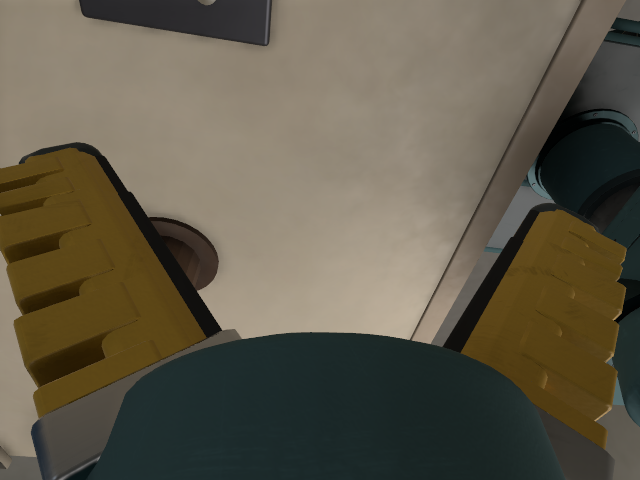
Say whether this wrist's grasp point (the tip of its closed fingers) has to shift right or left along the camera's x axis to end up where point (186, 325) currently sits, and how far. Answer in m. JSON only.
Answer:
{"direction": "left", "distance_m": 0.022}

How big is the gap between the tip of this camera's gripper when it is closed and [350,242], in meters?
0.474

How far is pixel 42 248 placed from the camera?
0.075m

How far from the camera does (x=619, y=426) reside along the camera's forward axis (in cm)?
234.0

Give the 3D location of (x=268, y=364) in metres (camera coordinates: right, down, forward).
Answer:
(-0.006, 0.014, 0.044)

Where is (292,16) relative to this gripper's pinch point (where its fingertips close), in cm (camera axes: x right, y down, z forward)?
(-2.7, -21.2, 27.8)

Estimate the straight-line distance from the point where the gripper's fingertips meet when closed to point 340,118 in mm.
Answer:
372

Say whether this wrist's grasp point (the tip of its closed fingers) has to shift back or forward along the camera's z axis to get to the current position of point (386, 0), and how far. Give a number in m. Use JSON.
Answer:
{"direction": "forward", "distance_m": 0.268}

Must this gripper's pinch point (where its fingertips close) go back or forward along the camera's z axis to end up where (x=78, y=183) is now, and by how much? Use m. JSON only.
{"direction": "back", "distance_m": 0.031}

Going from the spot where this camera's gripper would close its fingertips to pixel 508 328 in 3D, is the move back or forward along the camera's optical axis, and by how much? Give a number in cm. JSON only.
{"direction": "back", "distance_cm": 4.3}

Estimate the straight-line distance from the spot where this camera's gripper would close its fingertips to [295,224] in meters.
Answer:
0.451

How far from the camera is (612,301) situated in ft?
0.275

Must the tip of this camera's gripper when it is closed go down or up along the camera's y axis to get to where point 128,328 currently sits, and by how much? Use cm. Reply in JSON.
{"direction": "down", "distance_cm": 2.0}

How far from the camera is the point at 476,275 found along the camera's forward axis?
1.726 m

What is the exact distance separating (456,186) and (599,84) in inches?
15.82

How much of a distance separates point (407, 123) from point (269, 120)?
0.159m

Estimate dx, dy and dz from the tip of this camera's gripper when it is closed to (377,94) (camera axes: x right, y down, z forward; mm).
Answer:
(63, -154, 328)

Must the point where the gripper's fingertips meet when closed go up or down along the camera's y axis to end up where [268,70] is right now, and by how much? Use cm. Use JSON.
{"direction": "up", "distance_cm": 17.3}

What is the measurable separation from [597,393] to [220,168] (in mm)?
488

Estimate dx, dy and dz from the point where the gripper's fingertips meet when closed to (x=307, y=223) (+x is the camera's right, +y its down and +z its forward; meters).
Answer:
(-0.018, -0.017, 0.449)
